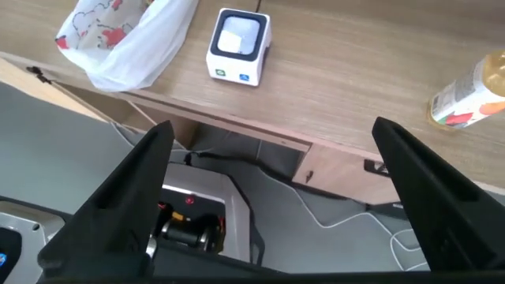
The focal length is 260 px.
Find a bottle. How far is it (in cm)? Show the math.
Pixel: (470, 99)
Edges: (461, 77), (490, 115)
Apparent size = sqrt((490 - 461)^2 + (115 - 77)^2) = 48 px
True size: about 6.9 cm
Depth = focal length * true size / apparent size = 260 * 6.9 / 48 = 37.4 cm
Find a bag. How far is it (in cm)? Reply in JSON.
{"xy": [144, 36], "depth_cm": 43.7}
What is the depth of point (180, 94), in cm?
48.9
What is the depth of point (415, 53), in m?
0.496
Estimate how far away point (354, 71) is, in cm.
48.9
